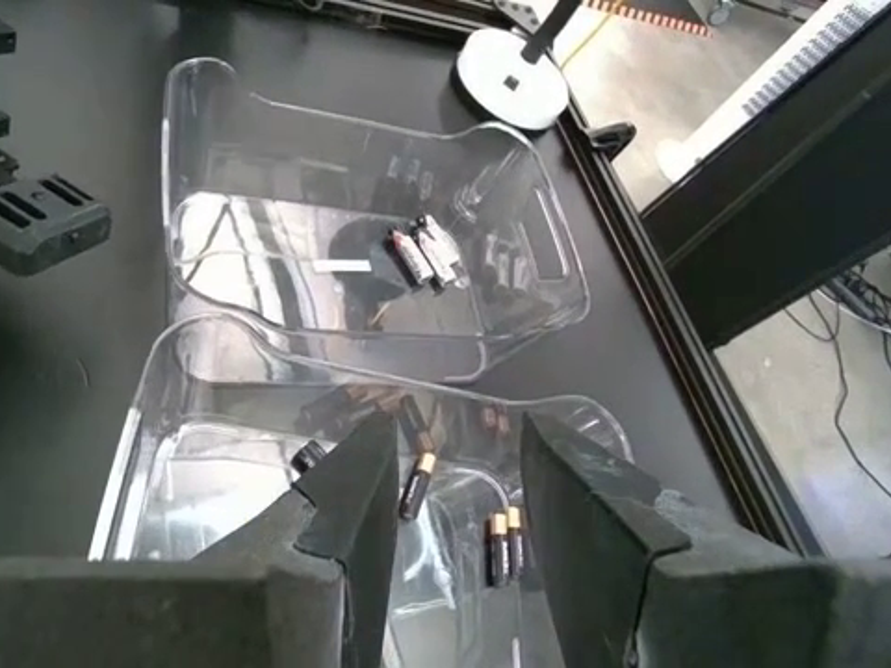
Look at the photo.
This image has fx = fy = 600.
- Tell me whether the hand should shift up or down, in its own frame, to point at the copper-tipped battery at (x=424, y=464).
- Down.
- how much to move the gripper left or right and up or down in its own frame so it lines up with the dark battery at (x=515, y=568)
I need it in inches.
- Right 2.3 inches, down 8.0 inches.
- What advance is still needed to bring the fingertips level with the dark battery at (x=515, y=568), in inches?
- 7.6 inches.
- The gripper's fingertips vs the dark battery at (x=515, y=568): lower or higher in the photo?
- Higher.
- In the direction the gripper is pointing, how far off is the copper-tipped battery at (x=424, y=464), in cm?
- 22.2 centimeters.
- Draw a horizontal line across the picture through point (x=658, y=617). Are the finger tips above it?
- Yes.
